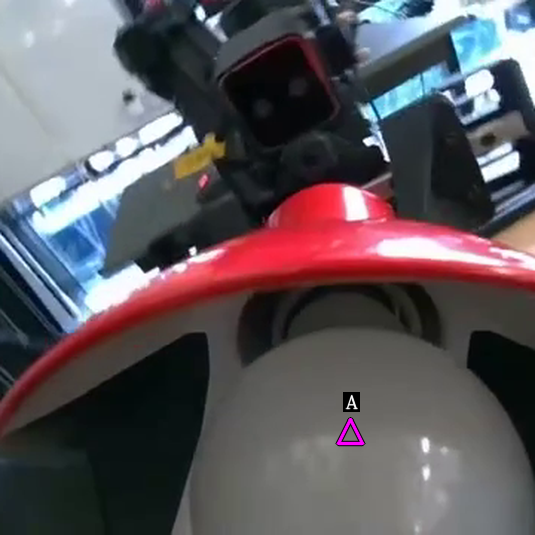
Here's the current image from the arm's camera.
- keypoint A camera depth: 6 centimetres
